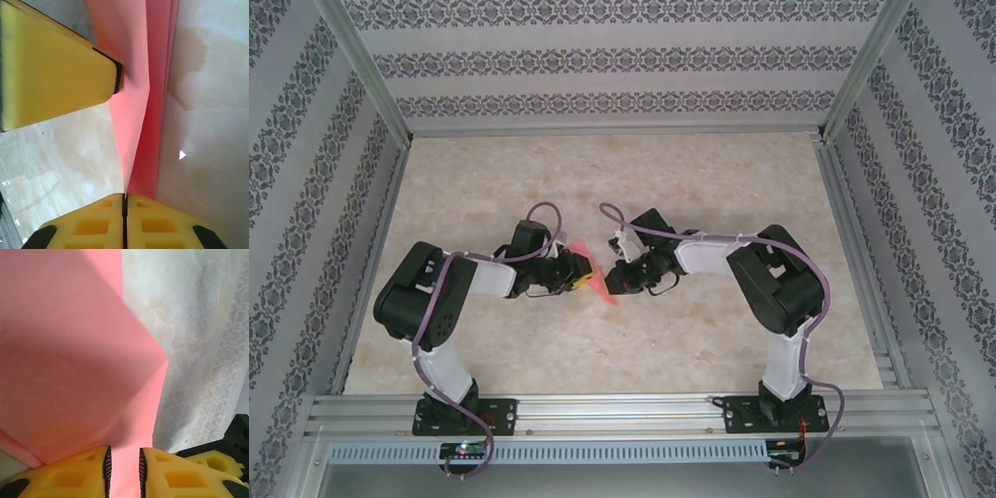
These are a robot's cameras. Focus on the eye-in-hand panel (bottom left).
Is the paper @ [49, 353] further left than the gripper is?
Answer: yep
